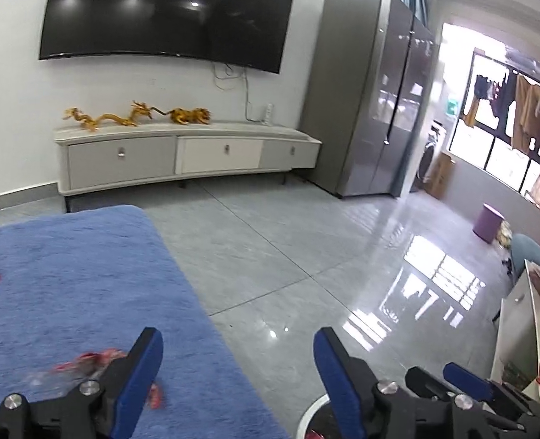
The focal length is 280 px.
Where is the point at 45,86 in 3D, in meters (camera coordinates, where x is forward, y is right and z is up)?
(1.004, -1.118, 0.757)

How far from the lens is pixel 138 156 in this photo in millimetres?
1326

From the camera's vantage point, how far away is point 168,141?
1.406 metres

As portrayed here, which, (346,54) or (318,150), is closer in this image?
(346,54)

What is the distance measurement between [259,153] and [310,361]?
140.3 cm

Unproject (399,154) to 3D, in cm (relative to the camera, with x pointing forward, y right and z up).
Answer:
(249.9, 126.1, 65.8)

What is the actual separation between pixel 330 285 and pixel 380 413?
1.181 meters

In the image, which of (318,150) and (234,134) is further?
(318,150)

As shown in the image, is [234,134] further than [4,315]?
Yes

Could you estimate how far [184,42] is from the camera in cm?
136.6

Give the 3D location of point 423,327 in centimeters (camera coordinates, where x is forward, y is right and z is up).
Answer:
(109.0, 71.9, -45.9)

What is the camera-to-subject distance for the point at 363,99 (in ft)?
6.102

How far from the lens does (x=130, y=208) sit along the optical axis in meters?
0.446

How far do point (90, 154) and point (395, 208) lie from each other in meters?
2.453

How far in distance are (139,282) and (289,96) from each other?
217.7cm

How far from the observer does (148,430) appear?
158mm

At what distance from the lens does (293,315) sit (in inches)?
38.71

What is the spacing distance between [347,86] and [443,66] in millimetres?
1419

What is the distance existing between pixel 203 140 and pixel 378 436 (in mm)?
1629

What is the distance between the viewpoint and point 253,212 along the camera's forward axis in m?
1.651

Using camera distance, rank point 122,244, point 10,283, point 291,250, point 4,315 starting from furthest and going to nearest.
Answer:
point 291,250
point 122,244
point 10,283
point 4,315

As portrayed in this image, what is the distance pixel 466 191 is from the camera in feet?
10.591

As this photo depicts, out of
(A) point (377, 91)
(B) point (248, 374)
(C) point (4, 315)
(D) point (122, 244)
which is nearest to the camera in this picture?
(C) point (4, 315)
